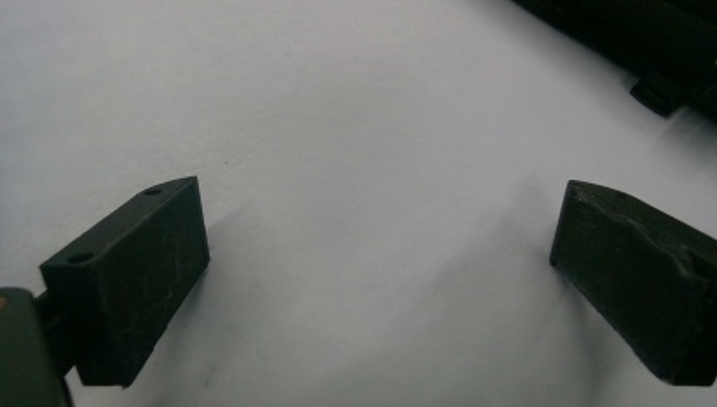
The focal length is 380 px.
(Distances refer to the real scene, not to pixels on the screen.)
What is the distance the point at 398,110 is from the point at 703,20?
94 millimetres

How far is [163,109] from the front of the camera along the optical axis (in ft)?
0.358

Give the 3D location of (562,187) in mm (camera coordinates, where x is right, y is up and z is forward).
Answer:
(55, 4, 103)

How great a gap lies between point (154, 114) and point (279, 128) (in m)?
0.036

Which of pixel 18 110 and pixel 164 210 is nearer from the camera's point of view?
pixel 164 210

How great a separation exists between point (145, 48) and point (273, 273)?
0.315 ft

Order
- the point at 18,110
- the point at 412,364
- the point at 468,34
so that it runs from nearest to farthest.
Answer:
1. the point at 412,364
2. the point at 18,110
3. the point at 468,34

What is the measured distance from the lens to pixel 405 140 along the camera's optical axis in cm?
11.7

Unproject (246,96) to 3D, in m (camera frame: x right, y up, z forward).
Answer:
(-0.036, 0.034, 0.121)

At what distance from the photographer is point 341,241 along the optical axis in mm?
101

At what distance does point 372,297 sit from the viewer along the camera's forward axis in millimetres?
95

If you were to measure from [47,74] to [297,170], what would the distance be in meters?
0.092

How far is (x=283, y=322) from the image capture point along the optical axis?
3.59 inches

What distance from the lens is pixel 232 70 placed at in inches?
4.88

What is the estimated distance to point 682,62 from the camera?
124 mm

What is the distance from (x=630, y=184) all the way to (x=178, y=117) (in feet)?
0.420

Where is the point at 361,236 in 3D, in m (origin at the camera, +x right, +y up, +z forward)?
(0.001, -0.009, 0.102)

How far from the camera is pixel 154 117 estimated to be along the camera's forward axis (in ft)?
0.354

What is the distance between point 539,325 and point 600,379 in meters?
0.016

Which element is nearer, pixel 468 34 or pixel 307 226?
pixel 307 226

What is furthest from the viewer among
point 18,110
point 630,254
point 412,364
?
point 18,110

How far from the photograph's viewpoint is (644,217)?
0.069 metres

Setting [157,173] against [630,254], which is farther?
[157,173]
